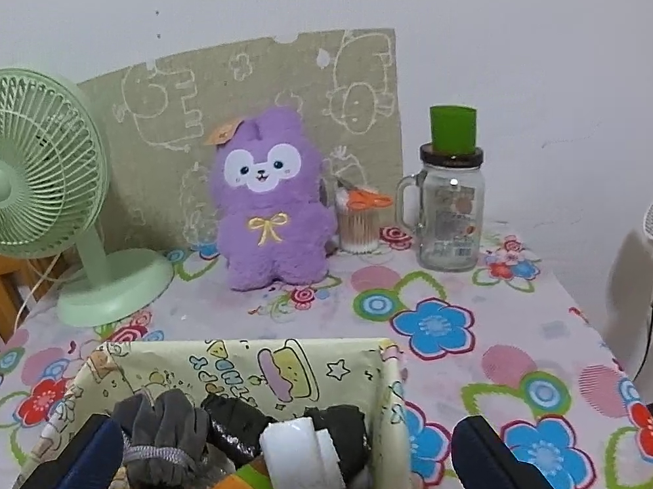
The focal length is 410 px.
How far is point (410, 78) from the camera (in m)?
0.448
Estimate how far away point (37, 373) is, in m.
0.392
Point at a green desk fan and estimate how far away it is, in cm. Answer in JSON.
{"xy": [21, 164], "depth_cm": 29.9}
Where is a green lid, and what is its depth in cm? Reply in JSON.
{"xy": [451, 120], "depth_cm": 35.8}
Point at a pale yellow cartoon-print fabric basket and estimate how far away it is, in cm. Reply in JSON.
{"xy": [283, 377], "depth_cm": 24.1}
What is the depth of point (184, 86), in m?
0.465
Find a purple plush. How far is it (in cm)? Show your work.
Location: (276, 227)
Endpoints: (216, 205), (319, 192)
Size in the image = √((319 - 216)² + (205 - 192)²) = 104 px
Actual size ≈ 12.0 cm
Distance from the camera = focal length × actual size / size in the image = 410 × 12.0 / 104 = 47.3 cm
